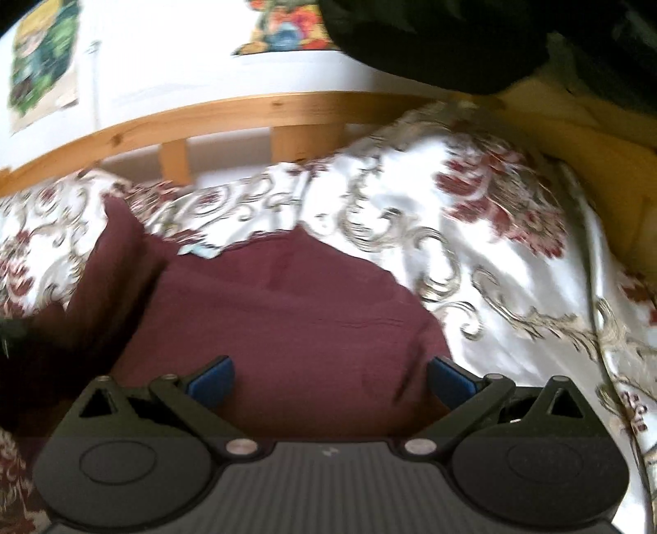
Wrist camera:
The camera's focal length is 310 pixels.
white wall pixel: x=173, y=62
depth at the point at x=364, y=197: 325 millimeters.
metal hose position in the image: Not in the image.
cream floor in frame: N.
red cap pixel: Not visible.
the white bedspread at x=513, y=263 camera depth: 231 millimeters.
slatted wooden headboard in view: Y.
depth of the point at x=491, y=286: 218 millimeters.
